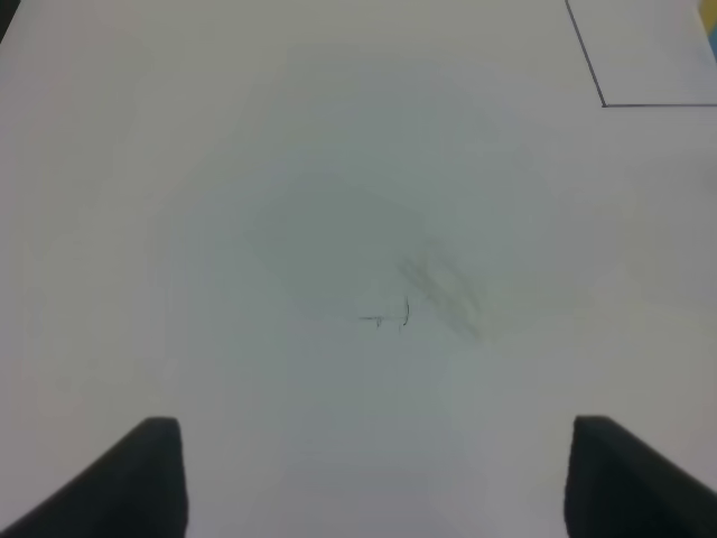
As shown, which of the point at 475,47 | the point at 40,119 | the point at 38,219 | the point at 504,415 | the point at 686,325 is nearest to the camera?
the point at 504,415

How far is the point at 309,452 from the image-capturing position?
35.4 cm

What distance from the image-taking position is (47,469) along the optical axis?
34.8cm

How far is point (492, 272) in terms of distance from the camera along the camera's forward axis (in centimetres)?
41.9

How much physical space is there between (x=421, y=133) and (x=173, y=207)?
180mm

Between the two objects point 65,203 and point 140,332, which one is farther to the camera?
point 65,203

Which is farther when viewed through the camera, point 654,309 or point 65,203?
point 65,203

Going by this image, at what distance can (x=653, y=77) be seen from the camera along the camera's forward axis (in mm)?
527

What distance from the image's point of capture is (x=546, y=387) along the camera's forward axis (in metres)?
0.377

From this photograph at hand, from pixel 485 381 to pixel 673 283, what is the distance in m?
0.139

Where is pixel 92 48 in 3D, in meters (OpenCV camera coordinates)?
(-0.206, -0.168, 0.535)

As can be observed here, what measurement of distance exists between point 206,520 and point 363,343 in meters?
0.124

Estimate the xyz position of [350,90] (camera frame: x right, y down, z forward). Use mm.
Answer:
(-5, -131, 511)

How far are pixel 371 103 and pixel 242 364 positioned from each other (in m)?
0.226

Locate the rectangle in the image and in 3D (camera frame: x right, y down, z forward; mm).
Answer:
(610, 100), at (188, -123, 511)

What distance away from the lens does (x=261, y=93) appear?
0.507m

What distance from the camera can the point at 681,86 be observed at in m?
0.521

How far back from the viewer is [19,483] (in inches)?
13.52
